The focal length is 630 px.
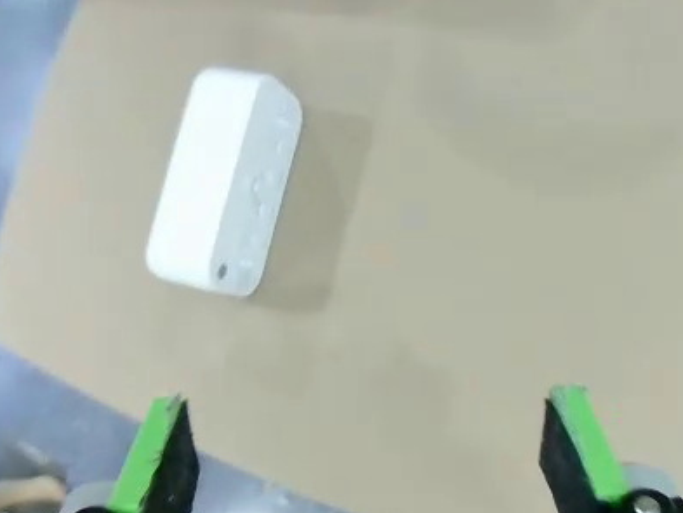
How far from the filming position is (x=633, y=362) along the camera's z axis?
337 mm

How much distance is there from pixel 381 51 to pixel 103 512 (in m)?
0.369

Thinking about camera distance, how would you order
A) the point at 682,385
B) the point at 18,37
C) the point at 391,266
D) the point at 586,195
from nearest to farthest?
the point at 682,385, the point at 586,195, the point at 391,266, the point at 18,37

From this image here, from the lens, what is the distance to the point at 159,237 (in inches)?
14.44

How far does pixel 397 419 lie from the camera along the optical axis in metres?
0.380

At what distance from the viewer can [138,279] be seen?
1.490 ft

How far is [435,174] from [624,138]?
12.2 cm

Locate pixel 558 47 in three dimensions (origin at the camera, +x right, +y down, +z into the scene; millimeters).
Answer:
(139, -134, 375)

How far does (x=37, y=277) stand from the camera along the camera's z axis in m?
0.490

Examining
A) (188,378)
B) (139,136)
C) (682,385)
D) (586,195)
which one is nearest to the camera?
(682,385)

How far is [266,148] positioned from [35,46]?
1.686 meters

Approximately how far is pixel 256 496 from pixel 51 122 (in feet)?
3.175

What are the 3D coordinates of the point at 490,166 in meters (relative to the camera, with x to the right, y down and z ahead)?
(0.092, -0.056, 0.380)

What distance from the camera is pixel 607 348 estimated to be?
0.344 metres

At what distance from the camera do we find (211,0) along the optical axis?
18.49 inches

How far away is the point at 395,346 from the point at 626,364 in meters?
0.141

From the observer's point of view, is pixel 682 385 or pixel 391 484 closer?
pixel 682 385

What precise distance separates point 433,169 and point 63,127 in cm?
32.5

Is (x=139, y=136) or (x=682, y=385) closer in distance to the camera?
(x=682, y=385)

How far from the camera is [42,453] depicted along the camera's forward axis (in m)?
1.490

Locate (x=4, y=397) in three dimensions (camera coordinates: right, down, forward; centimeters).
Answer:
(-94.0, 39.4, 155.7)

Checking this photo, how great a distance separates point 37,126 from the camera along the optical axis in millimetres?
517

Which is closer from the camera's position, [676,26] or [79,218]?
[676,26]
